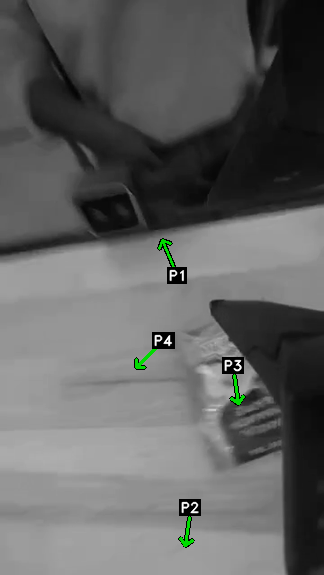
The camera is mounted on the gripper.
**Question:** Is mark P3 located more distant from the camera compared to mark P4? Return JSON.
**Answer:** {"value": false}

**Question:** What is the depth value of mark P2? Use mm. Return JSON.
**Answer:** {"value_mm": 147}

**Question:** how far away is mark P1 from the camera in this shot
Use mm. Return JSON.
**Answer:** {"value_mm": 245}

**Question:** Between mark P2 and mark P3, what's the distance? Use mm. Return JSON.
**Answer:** {"value_mm": 75}

